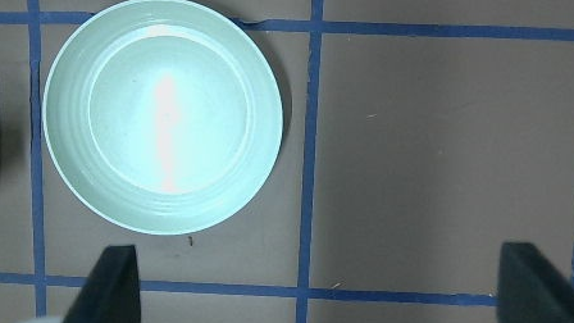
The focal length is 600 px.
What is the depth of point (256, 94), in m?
0.50
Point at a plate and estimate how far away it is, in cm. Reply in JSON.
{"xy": [163, 115], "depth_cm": 51.2}
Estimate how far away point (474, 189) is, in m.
0.52
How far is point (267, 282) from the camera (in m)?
0.54
